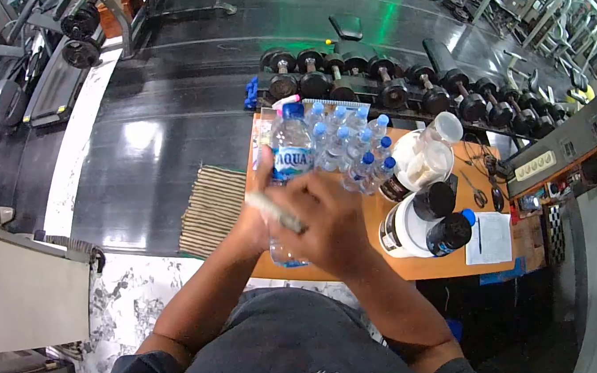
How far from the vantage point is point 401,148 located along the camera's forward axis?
80.4 cm

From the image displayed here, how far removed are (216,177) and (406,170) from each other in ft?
4.447

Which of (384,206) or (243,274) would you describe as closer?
(243,274)

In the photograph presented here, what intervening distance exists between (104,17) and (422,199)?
3164 millimetres

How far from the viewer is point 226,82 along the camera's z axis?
2.173 meters

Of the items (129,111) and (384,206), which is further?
(129,111)

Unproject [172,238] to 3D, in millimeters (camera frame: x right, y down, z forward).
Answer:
(-819, 337, 1628)

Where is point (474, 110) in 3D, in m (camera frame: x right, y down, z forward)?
(0.842, -0.365, 1.075)

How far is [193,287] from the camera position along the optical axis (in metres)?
0.363

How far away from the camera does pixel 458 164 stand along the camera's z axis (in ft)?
3.535

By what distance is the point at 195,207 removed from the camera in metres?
1.713

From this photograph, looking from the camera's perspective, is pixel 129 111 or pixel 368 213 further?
pixel 129 111

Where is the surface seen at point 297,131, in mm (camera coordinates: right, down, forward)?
(-1, -74, 365)

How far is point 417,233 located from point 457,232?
0.128 m

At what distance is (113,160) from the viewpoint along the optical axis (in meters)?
1.789

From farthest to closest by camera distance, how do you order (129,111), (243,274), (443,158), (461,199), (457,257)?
(129,111), (461,199), (457,257), (443,158), (243,274)

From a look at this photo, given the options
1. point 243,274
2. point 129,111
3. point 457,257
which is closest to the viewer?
point 243,274

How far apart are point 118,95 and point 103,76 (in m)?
0.419

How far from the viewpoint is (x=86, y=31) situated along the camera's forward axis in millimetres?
1653

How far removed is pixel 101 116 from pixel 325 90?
208.5 centimetres

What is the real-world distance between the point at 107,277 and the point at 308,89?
1.724 m

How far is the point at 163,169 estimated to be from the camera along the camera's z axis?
1.832m

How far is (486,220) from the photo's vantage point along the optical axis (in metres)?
1.013
